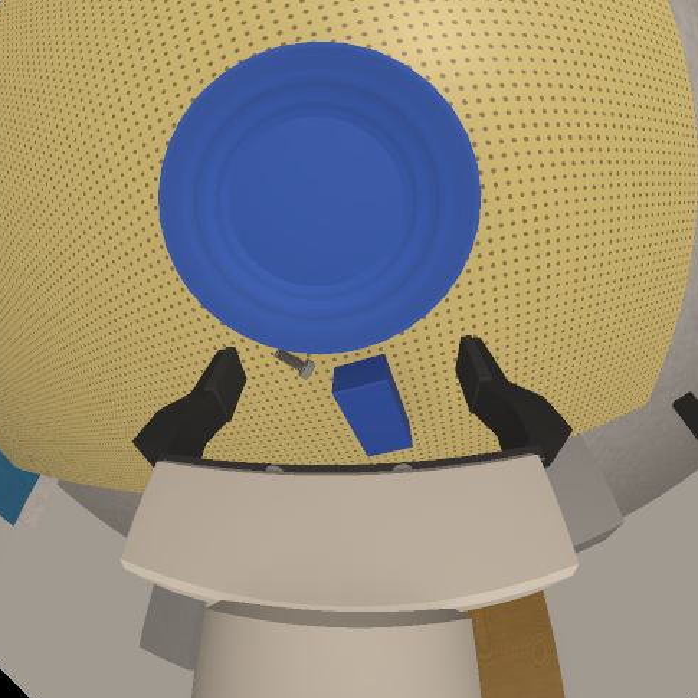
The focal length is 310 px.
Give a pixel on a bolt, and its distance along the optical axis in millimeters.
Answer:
(297, 363), 204 millimeters

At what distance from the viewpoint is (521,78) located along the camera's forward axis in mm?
100

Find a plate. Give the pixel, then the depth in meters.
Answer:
(320, 197), 0.146 meters

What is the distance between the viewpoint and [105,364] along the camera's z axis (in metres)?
0.228

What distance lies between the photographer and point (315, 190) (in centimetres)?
14.4

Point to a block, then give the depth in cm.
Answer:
[372, 405], 19.7 cm

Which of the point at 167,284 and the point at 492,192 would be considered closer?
the point at 492,192

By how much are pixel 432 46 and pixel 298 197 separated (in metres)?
0.111

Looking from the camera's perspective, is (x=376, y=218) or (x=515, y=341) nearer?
(x=376, y=218)

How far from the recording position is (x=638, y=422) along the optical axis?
1333 millimetres

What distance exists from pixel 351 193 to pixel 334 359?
11.0 centimetres

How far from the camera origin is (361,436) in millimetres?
217

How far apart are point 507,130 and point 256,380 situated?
235 mm

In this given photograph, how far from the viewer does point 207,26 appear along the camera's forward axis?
3.42 inches

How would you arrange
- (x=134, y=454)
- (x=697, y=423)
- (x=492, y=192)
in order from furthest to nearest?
(x=697, y=423) > (x=134, y=454) > (x=492, y=192)

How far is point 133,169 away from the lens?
134 mm

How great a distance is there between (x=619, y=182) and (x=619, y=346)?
0.481 ft

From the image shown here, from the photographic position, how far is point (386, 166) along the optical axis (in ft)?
0.444

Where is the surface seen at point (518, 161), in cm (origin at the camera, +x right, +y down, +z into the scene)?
(9.4, -10.3, 13.0)

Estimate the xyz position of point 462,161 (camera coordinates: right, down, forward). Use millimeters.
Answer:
(53, -88, 119)
